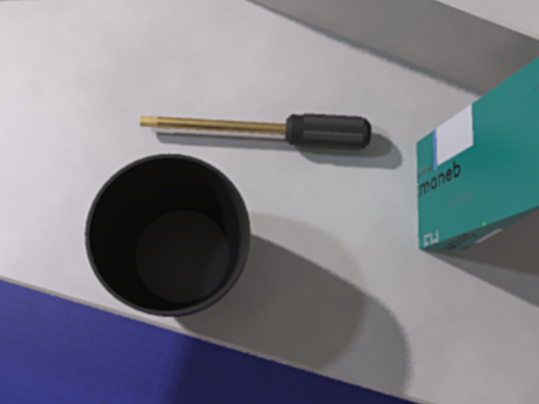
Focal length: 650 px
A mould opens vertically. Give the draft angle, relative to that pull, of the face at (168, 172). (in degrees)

5°

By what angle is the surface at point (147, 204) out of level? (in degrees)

75°

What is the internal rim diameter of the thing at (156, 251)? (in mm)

73 mm

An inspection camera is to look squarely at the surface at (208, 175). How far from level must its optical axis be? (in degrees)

3°

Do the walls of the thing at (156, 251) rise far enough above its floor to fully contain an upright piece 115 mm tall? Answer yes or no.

no

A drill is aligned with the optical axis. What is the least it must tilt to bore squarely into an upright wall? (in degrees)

75°

